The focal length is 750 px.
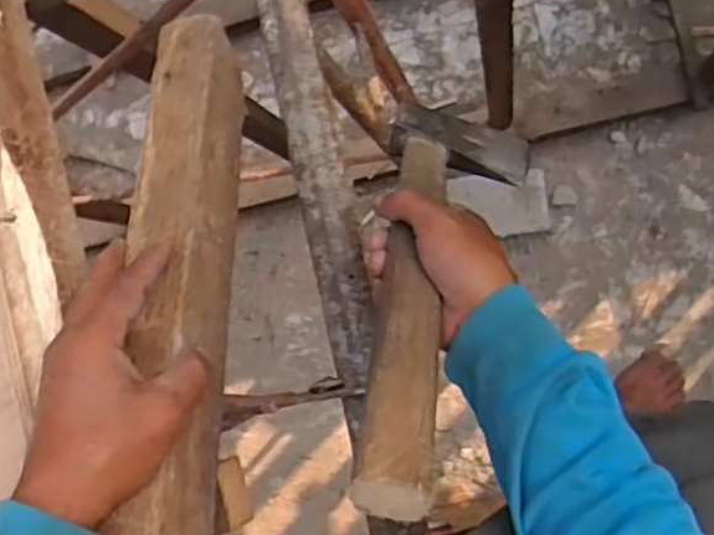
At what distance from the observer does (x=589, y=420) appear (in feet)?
1.313

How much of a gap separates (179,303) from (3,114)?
0.158 meters

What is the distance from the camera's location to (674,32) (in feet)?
7.816

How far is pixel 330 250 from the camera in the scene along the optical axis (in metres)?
0.595

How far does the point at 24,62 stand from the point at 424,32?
2225 millimetres

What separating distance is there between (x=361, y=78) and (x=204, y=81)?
60.6 cm

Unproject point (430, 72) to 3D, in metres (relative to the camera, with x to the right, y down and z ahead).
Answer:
(0.255, -0.668, 2.563)

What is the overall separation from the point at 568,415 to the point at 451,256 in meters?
0.111

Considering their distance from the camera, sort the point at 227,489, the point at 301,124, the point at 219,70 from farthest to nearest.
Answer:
the point at 301,124, the point at 219,70, the point at 227,489

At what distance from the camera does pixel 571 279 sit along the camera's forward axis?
241.0 cm

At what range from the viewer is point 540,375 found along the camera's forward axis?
40.7 cm

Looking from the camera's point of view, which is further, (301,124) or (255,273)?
(255,273)

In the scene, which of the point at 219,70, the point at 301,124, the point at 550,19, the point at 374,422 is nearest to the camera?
the point at 374,422

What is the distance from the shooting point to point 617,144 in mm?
2443

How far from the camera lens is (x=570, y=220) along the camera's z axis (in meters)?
2.421

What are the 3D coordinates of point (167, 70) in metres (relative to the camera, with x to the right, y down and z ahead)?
(-0.135, -0.142, 0.543)

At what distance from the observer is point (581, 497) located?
14.83 inches

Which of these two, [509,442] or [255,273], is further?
[255,273]

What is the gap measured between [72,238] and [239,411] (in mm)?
191

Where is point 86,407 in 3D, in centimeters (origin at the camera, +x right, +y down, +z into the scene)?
(-13.1, 6.8, 37.6)

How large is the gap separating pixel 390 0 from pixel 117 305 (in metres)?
2.430

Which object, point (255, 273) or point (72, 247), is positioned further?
point (255, 273)

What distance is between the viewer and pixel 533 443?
400 millimetres
